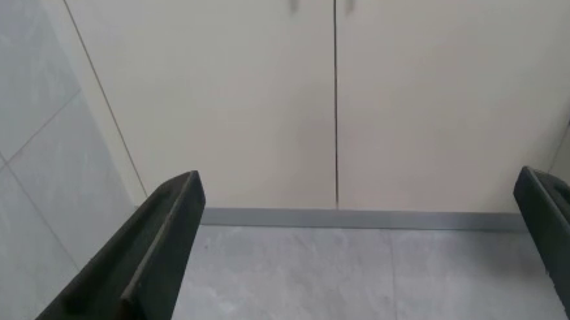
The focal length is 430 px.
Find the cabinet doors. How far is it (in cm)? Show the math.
Position in the image: (327, 80)
Edges: (98, 85), (335, 85)
Size in the image = 335 - 98 = 237 px
Physical size ≈ 36.6 cm
Depth = focal length × physical size / size in the image = 430 × 36.6 / 237 = 66.4 cm
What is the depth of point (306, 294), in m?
0.806
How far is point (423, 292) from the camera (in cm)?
80.2
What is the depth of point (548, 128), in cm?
66.7
